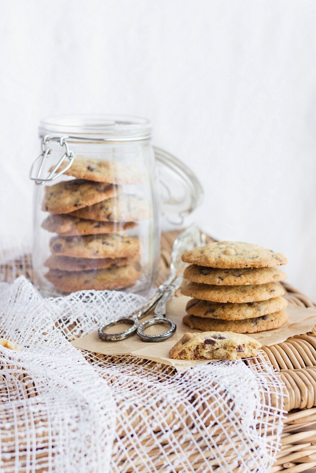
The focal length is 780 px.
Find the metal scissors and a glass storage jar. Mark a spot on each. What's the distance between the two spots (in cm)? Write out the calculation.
Metal scissors: pixel (158, 297), depth ~ 64.6 cm
Glass storage jar: pixel (103, 203), depth ~ 65.0 cm
Gap across the image ~ 9.0 cm
Depth gap = 65.0 - 64.6 = 0.4 cm
Distance = sqrt(gap across the image**2 + depth gap**2) = sqrt(9.0**2 + 0.4**2) = 9.0 cm
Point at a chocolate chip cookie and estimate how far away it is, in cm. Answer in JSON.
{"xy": [238, 324], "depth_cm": 58.0}
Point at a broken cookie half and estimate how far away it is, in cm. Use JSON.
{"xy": [215, 346], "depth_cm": 53.9}
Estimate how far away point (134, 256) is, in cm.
67.8
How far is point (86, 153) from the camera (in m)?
0.668
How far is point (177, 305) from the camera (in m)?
0.648
